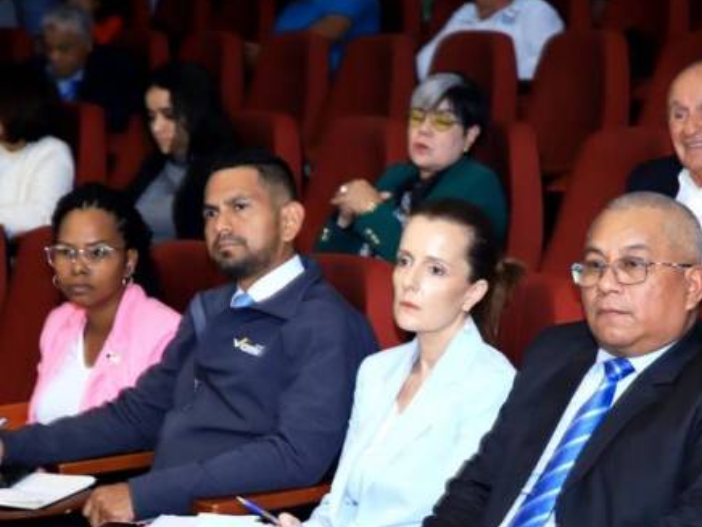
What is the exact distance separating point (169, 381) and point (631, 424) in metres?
1.24

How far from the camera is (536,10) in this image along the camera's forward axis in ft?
17.9

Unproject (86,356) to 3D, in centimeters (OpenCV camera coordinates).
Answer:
(-54, 19, 361)

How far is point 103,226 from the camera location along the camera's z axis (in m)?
3.63

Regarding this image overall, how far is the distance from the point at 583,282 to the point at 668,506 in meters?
0.35

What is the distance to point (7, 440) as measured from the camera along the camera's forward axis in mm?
3299

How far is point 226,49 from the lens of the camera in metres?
5.84

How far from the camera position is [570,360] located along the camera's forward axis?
8.40 feet

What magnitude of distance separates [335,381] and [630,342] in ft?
2.32

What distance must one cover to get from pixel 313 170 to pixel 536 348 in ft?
6.53

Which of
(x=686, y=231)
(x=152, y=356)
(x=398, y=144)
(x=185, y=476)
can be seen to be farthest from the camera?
(x=398, y=144)

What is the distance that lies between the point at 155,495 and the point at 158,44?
350 centimetres

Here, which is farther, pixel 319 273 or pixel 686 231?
pixel 319 273

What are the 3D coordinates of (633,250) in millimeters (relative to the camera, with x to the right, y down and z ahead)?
(390, -18, 2409)

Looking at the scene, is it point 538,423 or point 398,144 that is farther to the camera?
point 398,144

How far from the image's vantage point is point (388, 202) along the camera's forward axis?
3.87m

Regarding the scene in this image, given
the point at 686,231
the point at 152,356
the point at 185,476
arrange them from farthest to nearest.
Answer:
the point at 152,356
the point at 185,476
the point at 686,231

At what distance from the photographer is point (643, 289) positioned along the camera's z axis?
239 centimetres

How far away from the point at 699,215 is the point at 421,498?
1088 mm

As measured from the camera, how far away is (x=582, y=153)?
3762 mm

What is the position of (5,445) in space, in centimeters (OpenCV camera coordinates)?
(-65, 34, 329)

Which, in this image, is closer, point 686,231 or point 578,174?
point 686,231

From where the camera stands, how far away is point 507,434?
2.56 meters
